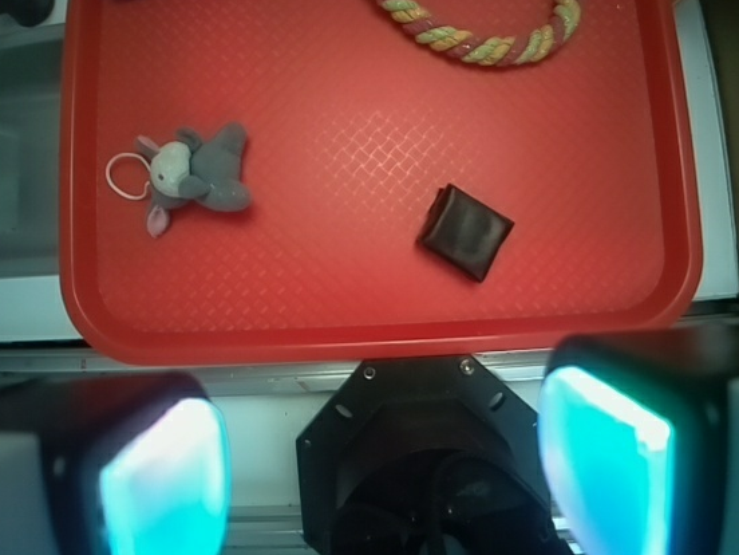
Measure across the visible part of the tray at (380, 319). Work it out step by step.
Actual span ≈ 39.8 cm
Edge pixels: (62, 148), (686, 121)
Span in pixels = √((686 − 62)² + (148 − 121)²) = 625 px
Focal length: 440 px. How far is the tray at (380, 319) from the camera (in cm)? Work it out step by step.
Distance from the camera = focal length × actual span ÷ span in pixels = 440 × 39.8 ÷ 625 = 28.0 cm
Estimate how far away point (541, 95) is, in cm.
28.6
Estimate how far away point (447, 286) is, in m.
0.278
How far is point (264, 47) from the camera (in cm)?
28.3
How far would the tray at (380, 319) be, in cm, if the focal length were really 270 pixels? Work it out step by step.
Distance from the camera = focal length × actual span ÷ span in pixels = 270 × 39.8 ÷ 625 = 17.2 cm
